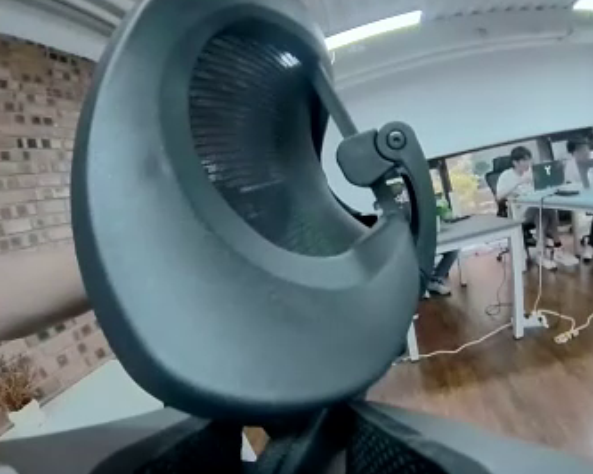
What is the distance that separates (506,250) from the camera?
275.7 cm

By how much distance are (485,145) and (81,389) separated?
4.313 m

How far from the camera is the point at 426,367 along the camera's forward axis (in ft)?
4.718

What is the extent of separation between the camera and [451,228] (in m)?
1.581

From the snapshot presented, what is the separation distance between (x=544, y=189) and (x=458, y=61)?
6.850 ft

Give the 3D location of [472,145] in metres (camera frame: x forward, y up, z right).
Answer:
(3.051, 1.217, 2.237)

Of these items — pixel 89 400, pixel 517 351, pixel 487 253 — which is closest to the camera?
pixel 89 400

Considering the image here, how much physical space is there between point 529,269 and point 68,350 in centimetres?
348.8

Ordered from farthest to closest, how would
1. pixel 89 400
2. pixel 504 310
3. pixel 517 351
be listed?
1. pixel 504 310
2. pixel 517 351
3. pixel 89 400

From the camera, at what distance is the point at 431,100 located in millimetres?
3056

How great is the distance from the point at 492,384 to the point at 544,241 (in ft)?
5.936

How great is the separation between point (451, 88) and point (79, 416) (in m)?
4.290

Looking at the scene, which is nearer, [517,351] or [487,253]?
[517,351]

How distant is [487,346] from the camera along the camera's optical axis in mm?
1399

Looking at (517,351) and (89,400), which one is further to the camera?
(517,351)

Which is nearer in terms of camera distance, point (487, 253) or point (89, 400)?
point (89, 400)

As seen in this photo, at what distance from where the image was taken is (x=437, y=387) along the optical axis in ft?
4.074

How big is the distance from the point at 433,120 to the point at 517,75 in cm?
139.5

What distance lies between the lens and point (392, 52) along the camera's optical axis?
2.593 metres

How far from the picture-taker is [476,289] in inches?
87.44

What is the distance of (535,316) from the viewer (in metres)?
1.409

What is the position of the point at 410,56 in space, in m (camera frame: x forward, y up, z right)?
(2.552, 1.979, 1.213)

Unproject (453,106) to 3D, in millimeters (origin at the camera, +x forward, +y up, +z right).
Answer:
(3010, 1694, 1960)
